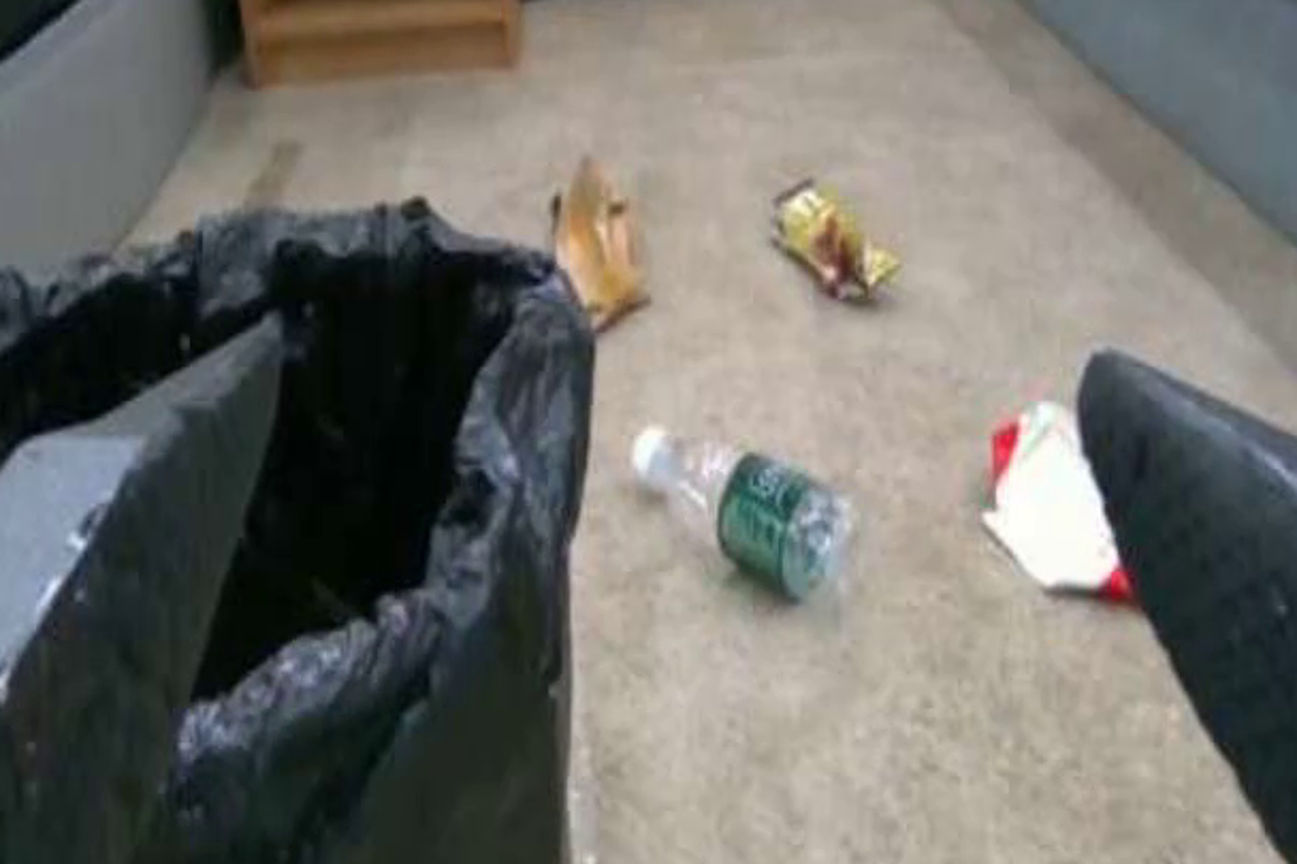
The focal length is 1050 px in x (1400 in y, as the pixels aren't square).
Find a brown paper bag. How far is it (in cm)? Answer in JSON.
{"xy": [600, 244], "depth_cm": 98.9}
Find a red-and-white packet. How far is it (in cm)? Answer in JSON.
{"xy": [1052, 502], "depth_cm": 71.0}
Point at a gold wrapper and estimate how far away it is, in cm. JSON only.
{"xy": [833, 240], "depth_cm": 103.4}
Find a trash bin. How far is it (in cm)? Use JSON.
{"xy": [408, 769], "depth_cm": 26.4}
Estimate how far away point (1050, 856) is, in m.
0.545
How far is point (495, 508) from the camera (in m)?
0.284
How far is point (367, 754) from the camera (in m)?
0.255
